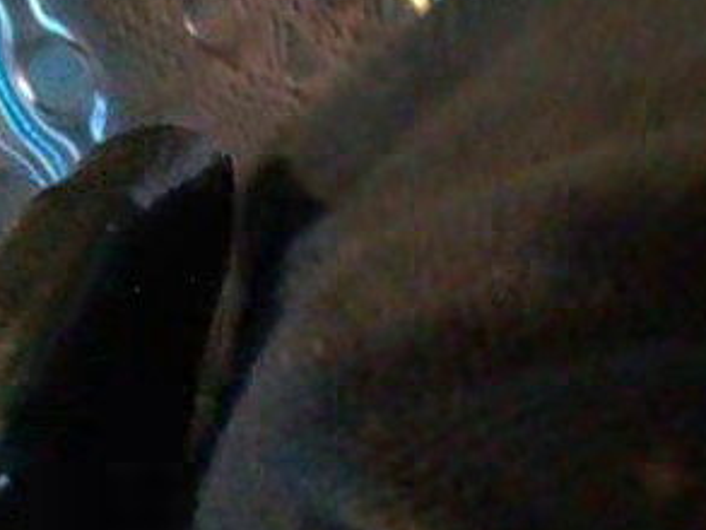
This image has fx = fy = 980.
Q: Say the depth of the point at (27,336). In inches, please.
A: It's 2.5 in away.
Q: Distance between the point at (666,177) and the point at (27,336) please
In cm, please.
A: 4.1 cm
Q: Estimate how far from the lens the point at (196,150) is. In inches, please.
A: The camera is 3.5 in from the point at (196,150).
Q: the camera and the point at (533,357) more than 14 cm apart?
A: No
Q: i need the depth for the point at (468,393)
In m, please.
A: About 0.062 m.
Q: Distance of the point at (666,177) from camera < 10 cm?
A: Yes
